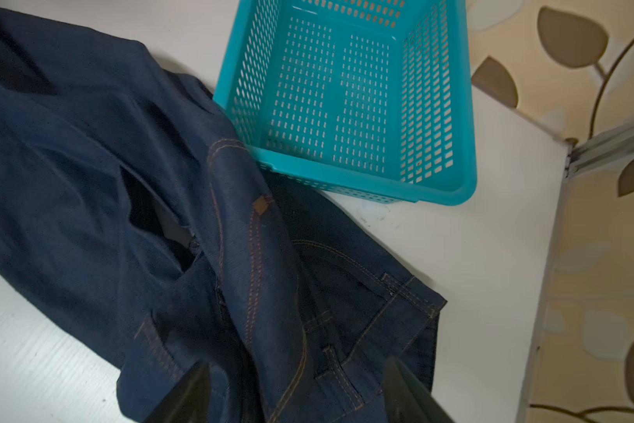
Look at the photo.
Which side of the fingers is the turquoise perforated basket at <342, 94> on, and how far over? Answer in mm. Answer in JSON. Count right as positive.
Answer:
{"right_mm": 76}
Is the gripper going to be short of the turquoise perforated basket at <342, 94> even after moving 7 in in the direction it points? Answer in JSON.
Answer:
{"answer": true}
